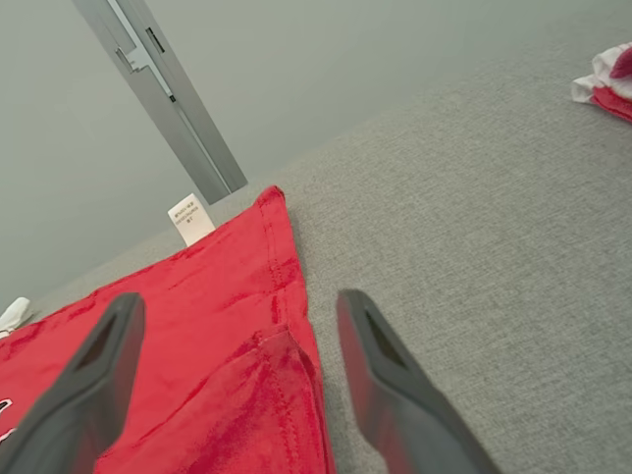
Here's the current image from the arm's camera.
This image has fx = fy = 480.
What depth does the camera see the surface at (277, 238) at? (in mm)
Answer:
roughly 305 millimeters
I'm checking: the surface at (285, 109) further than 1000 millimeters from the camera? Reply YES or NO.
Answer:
NO
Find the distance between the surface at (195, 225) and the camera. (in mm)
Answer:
roughly 371 millimeters
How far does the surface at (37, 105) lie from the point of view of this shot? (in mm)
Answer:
roughly 543 millimeters
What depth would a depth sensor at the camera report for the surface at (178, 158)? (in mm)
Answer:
roughly 622 millimeters
